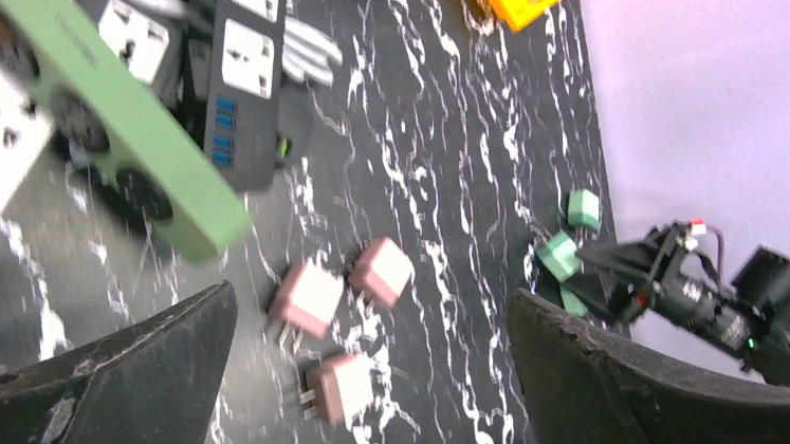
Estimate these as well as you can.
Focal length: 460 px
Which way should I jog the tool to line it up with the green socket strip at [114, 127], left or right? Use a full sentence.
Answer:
Relative to my fingers, the green socket strip at [114, 127] is on my left.
